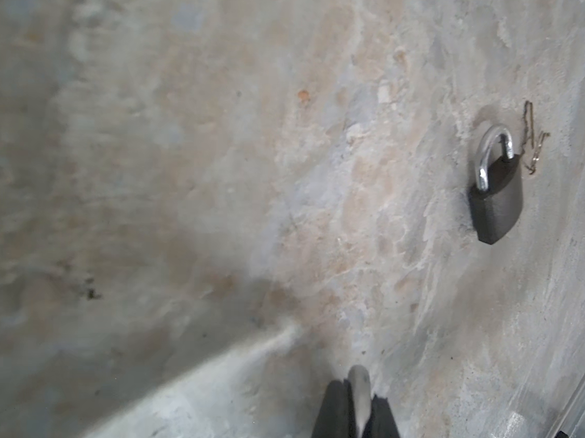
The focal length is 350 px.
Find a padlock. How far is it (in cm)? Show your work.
Pixel: (497, 191)
Opposite edges: (495, 125), (495, 241)
Size in the image = 241 - 125 = 116 px
Actual size ~ 5.1 cm
Distance from the camera = focal length * actual size / size in the image = 350 * 5.1 / 116 = 15.4 cm
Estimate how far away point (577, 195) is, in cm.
26.8
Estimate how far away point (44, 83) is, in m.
0.060
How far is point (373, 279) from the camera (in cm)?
13.1
